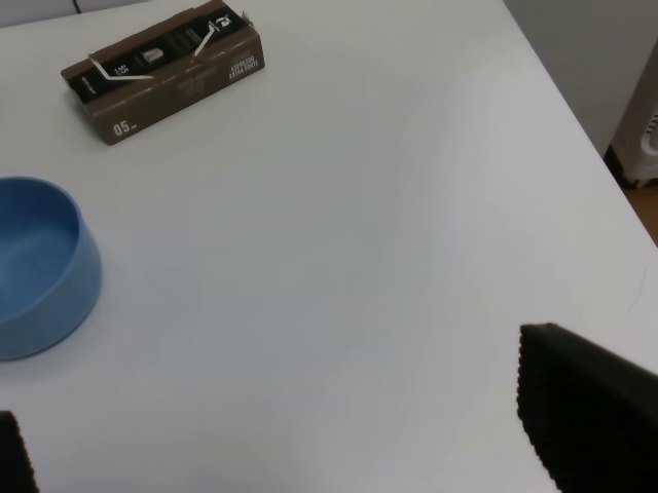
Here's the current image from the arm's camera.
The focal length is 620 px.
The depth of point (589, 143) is 46.1 centimetres.
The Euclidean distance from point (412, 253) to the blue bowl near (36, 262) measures 25.1 centimetres.
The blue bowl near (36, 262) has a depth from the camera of 41.7 centimetres.
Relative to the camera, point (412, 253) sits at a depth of 41.1 centimetres.
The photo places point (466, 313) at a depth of 38.0 centimetres.
